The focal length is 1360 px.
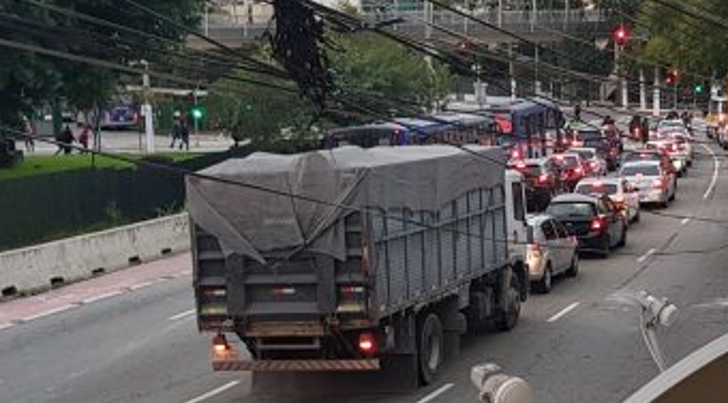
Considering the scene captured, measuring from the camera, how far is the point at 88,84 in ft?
128

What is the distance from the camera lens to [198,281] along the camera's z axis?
16.9 meters

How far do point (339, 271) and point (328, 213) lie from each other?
71 cm

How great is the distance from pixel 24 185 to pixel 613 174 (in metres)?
18.5

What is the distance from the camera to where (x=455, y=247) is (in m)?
19.1

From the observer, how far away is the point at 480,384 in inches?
177

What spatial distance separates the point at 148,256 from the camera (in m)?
33.3

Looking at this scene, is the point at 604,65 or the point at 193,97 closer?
the point at 193,97

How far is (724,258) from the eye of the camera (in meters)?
29.0

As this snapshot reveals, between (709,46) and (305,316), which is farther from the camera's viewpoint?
(709,46)

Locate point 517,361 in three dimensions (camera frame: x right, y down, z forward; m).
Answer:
(2.17, 2.27, 19.21)

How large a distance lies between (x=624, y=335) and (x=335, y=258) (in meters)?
6.23

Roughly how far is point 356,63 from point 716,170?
629 inches

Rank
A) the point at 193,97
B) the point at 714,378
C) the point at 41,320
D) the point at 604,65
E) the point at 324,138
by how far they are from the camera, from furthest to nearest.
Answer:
the point at 604,65, the point at 193,97, the point at 324,138, the point at 41,320, the point at 714,378

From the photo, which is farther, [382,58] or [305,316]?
[382,58]

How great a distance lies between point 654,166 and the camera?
135 feet

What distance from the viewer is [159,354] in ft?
68.6

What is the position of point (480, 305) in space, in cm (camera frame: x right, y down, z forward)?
(178, 159, 2071)

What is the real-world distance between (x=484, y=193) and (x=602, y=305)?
4.42 m

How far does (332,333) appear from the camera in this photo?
16.5m

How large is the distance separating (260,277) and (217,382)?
8.71 feet

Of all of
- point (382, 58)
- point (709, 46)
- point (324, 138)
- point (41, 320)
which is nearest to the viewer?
point (41, 320)

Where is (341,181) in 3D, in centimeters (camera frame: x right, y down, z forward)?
(-25, -24, 1652)
